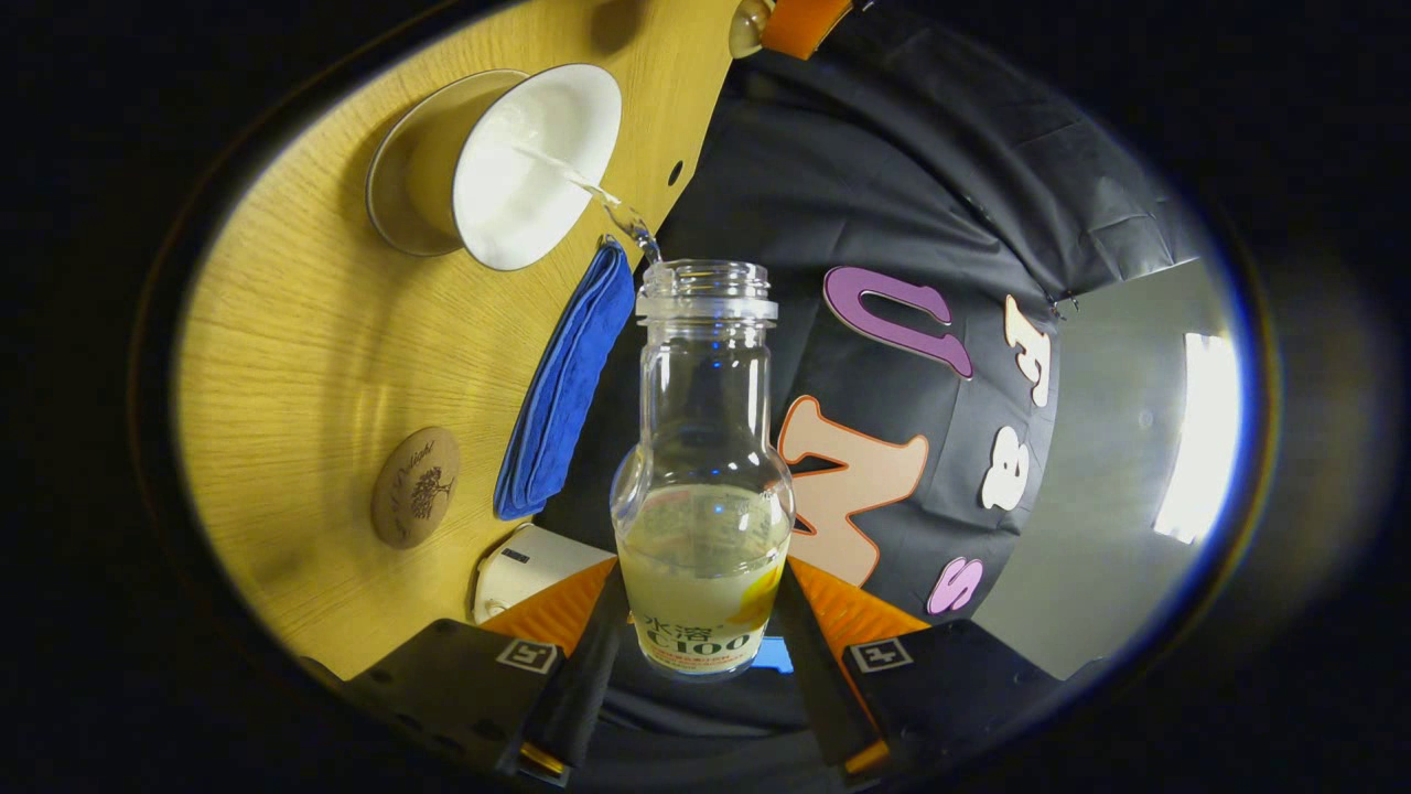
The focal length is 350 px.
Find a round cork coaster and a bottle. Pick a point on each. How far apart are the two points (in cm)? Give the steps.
Round cork coaster: pixel (413, 492), depth ≈ 16.6 cm
Bottle: pixel (702, 486), depth ≈ 9.6 cm
Difference in the image plane ≈ 19.5 cm
Depth difference = 16.6 - 9.6 = 7.0 cm
Total distance = √(difference in the image plane² + depth difference²) = √(19.5² + 7.0²) = 20.7 cm
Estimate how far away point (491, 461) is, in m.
0.289
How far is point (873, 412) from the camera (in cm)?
59.3
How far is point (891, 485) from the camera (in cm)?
58.1
